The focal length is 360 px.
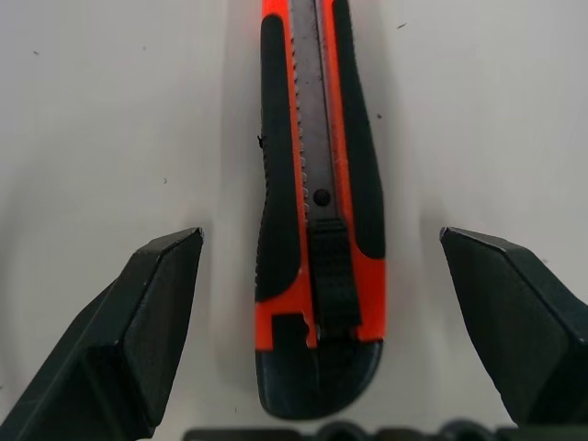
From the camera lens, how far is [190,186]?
4.52 inches

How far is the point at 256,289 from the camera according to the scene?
100mm

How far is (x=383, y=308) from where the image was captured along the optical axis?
100 millimetres

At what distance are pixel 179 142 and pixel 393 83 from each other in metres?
0.076

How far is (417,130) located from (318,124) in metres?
0.040

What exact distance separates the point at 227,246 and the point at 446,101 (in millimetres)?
91

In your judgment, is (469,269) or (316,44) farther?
(316,44)

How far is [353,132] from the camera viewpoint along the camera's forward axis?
0.105 metres

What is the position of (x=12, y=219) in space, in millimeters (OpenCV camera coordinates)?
(-87, -1, 110)

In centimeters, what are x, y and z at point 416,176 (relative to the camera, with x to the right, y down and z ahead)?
(4.1, -1.5, 12.2)

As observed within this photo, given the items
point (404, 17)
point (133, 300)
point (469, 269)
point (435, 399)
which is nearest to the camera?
point (133, 300)

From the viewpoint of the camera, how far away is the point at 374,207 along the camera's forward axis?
4.05 inches

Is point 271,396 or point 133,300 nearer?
point 133,300

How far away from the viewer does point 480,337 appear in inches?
3.32

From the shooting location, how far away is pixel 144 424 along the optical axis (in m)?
0.068

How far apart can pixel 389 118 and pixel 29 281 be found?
0.412 ft

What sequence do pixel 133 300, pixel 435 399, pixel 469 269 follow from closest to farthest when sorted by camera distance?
pixel 133 300
pixel 469 269
pixel 435 399

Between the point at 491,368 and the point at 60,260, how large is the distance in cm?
12.1

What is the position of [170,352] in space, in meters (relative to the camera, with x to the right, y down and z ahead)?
(-0.027, 0.028, 0.077)

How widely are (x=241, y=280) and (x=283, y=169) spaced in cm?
3.6

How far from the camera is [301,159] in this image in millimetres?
105

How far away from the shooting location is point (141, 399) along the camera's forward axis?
0.065m

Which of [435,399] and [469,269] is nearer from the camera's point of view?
[469,269]
